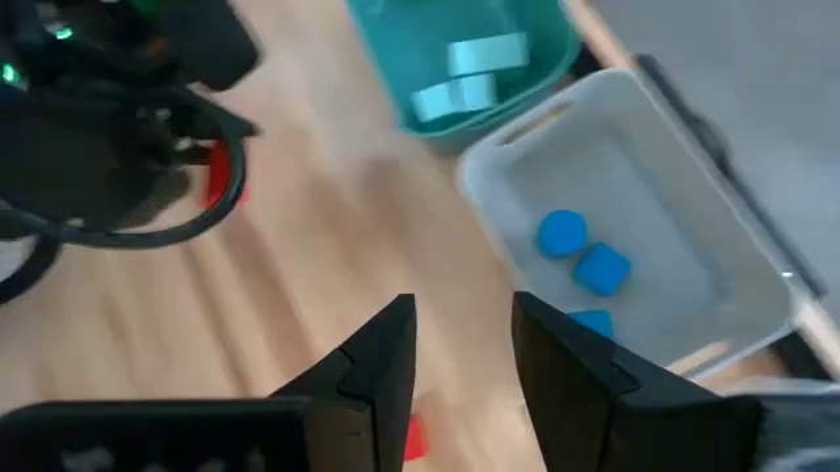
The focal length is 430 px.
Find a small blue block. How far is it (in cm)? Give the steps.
Pixel: (601, 270)
Opposite edges: (589, 289), (615, 251)
Size in pixels = √((615 − 589)² + (289 − 251)²) = 46 px
Physical size ≈ 3.4 cm
Distance = focal length × physical size ÷ size in pixels = 430 × 3.4 ÷ 46 = 31.8 cm
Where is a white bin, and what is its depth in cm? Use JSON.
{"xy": [596, 156], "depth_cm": 35.9}
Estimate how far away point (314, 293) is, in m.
0.393
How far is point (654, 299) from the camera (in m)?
0.334
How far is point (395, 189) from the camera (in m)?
0.392
